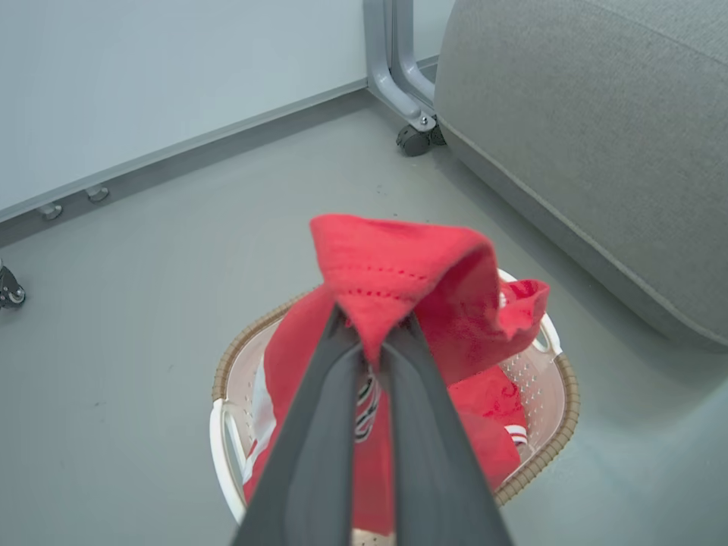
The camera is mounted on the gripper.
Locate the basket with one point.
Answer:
(557, 425)
